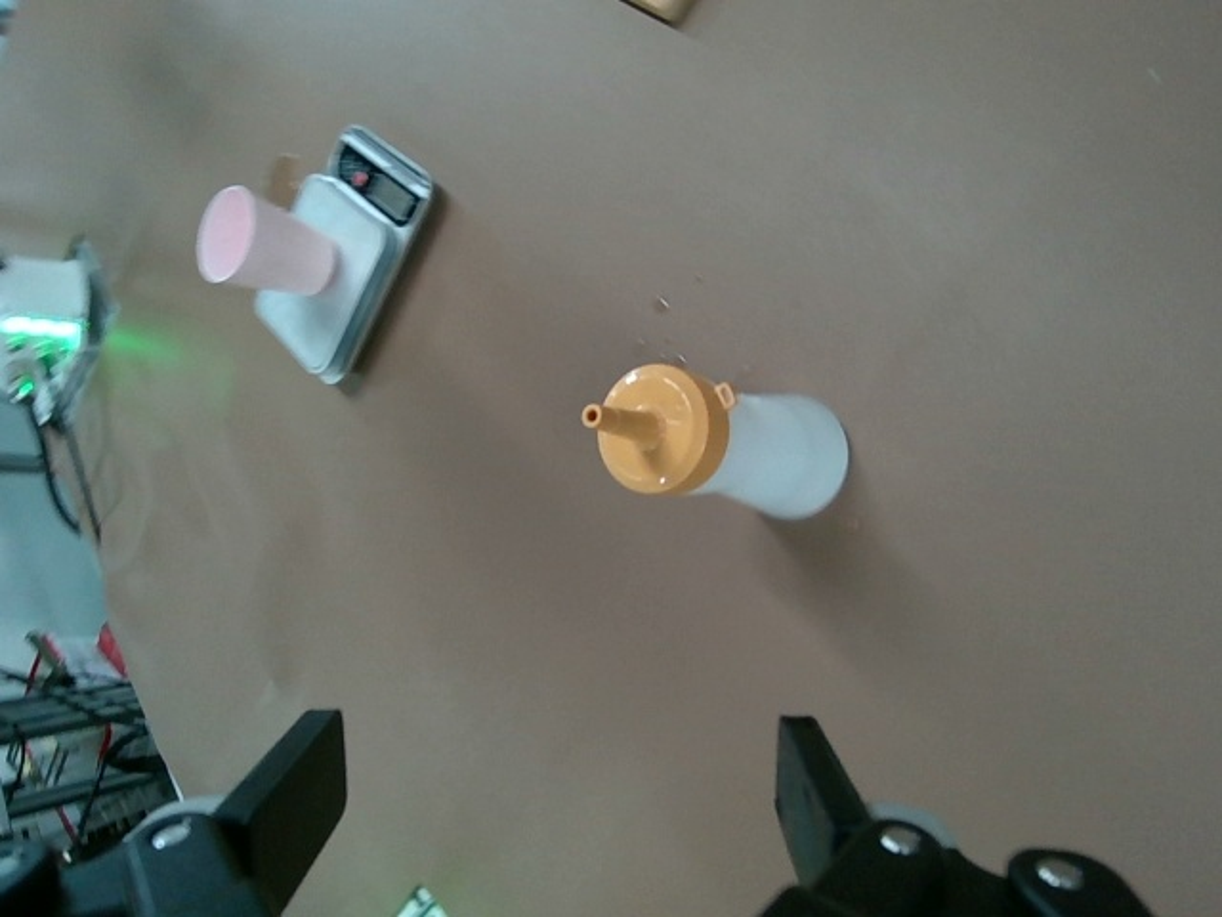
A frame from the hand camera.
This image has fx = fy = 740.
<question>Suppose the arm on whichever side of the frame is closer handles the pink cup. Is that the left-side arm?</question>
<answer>yes</answer>
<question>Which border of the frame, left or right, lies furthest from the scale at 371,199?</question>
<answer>right</answer>
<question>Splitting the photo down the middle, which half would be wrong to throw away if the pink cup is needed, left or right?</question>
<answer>left</answer>
